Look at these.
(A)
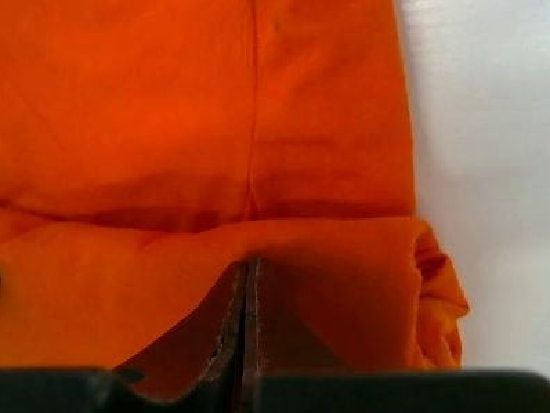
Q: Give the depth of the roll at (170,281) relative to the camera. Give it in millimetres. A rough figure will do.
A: Approximately 171 millimeters.
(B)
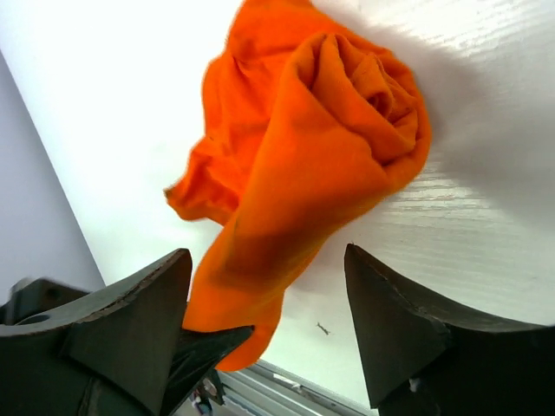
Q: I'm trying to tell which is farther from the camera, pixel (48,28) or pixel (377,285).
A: Pixel (48,28) is the more distant one.
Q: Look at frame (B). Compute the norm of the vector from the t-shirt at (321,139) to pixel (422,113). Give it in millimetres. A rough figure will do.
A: It's about 60 millimeters.
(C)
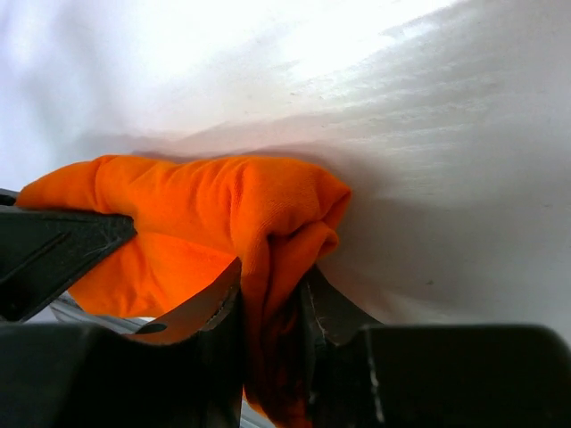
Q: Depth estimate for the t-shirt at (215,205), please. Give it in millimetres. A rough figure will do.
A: I'd estimate 137 millimeters.
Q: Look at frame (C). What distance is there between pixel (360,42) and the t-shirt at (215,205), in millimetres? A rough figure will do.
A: Roughly 76 millimeters.
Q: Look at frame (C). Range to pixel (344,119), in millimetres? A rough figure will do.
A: Around 120 millimeters.
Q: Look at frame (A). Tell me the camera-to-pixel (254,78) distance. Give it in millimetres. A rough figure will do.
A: About 168 millimeters from the camera.
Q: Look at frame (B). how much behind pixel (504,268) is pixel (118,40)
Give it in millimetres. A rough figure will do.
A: Estimated 163 millimeters.
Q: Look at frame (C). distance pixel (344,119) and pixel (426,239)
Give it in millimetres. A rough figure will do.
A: I get 50 millimeters.
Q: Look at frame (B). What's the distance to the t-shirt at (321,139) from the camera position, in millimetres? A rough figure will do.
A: 117 millimeters, roughly.
